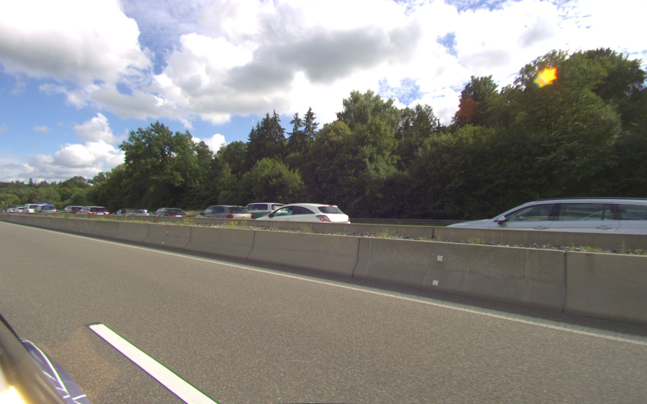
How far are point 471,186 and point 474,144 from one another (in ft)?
12.9

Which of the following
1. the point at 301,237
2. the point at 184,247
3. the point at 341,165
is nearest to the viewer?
the point at 301,237

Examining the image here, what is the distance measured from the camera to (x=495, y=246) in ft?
17.3

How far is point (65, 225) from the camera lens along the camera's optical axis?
2263 cm

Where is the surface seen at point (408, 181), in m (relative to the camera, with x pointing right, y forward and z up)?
(9.83, 36.71, 2.03)

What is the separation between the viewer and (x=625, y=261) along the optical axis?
430 centimetres

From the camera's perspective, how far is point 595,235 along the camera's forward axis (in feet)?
17.7

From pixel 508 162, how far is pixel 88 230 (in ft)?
111

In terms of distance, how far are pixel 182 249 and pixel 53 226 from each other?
1986 centimetres

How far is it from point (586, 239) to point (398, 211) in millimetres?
32740

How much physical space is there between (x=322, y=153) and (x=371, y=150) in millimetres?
7426

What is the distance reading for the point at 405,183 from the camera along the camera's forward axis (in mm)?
36352

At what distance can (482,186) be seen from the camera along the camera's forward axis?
107 feet

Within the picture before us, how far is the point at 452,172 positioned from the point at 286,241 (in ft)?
88.1

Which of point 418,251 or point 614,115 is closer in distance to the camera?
point 418,251

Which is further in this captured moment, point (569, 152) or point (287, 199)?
point (287, 199)

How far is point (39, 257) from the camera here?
10.3 meters

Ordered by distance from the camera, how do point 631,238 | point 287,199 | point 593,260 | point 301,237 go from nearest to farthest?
point 593,260, point 631,238, point 301,237, point 287,199

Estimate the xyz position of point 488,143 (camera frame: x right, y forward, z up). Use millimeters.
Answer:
(16136, 31840, 5304)

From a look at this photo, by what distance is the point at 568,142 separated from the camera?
27.4 m

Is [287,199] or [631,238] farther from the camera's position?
[287,199]

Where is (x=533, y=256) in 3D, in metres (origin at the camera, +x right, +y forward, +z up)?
(3.18, 4.98, -0.80)

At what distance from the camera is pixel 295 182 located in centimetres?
4996
